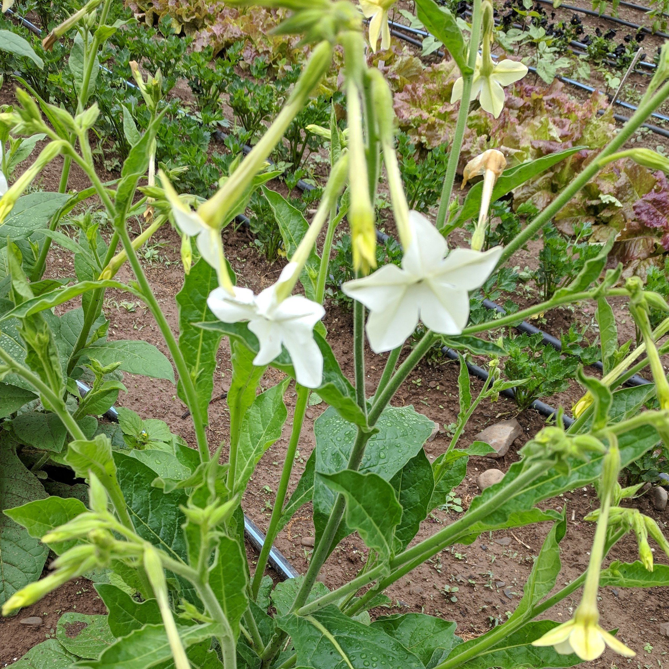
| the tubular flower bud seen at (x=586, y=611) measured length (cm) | 8.6 |
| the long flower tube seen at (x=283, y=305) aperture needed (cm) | 4.1 |
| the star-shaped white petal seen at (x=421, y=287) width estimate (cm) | 5.3 |
